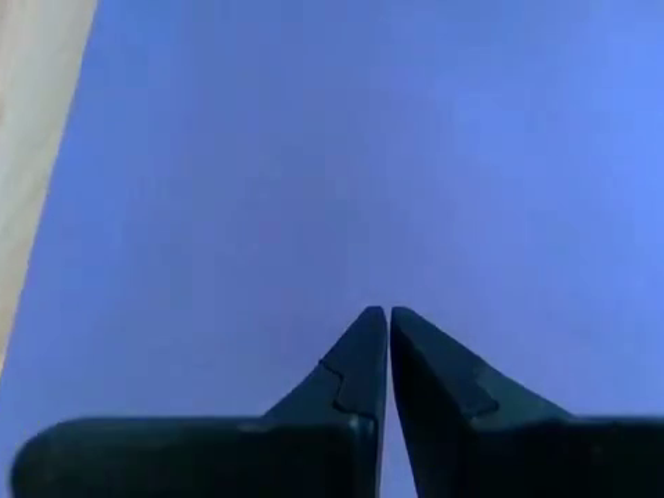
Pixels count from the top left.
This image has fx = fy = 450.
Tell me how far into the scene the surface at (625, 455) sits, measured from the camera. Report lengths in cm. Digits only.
3.4
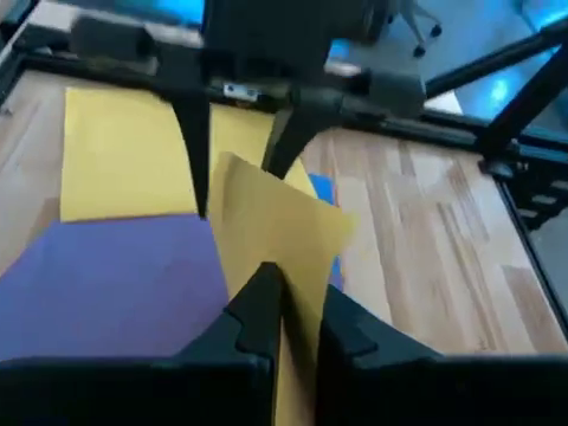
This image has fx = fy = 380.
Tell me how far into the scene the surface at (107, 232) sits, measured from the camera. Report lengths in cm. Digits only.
39.7
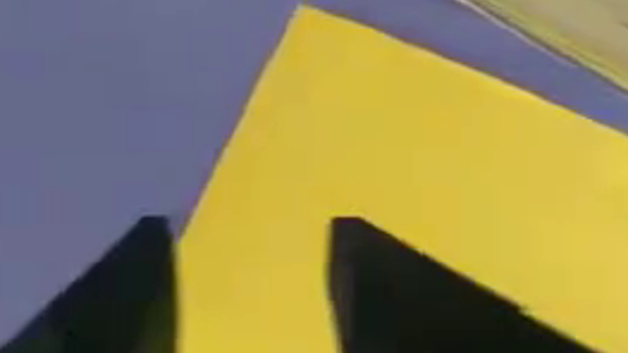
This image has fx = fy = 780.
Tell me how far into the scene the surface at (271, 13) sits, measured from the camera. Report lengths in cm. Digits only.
28.7
